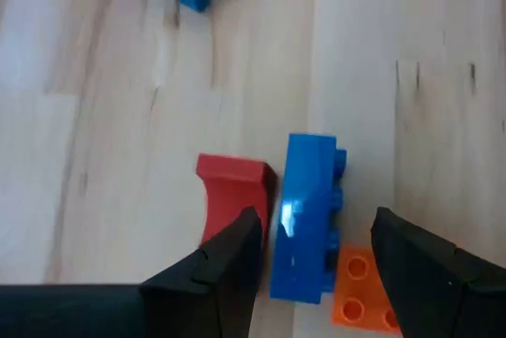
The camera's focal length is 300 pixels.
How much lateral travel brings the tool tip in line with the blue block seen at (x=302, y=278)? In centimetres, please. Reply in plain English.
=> Seen from the wrist camera, the blue block seen at (x=302, y=278) is offset from the fingertips by 0.5 cm left.
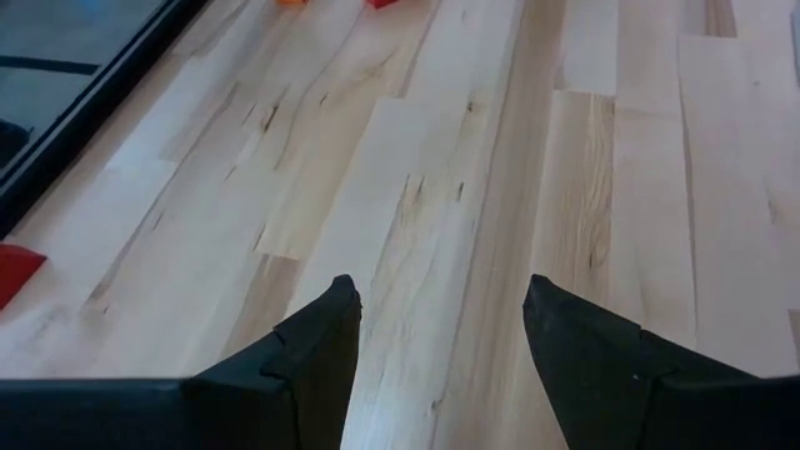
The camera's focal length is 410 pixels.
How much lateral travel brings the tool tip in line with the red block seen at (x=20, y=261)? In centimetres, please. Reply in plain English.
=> Seen from the wrist camera, the red block seen at (x=20, y=261) is offset from the fingertips by 26.2 cm left.
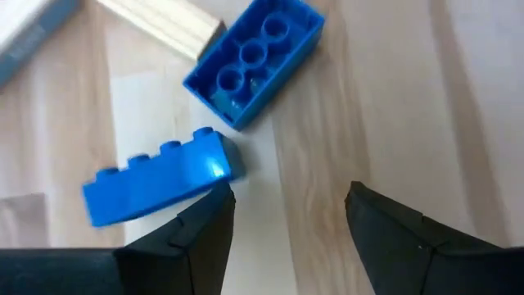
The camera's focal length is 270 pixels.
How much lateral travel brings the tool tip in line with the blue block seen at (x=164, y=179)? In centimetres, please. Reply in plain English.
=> Seen from the wrist camera, the blue block seen at (x=164, y=179) is offset from the fingertips by 5.1 cm left.
